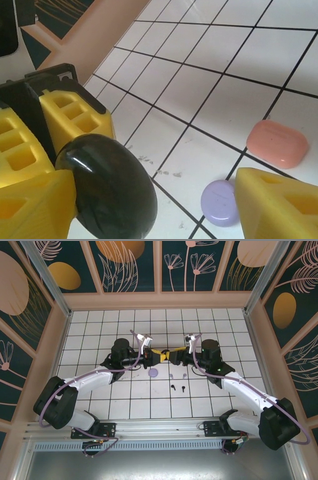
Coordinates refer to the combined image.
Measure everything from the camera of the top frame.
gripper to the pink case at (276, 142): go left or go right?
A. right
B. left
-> A
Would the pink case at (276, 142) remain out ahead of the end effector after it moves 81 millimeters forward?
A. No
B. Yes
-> B
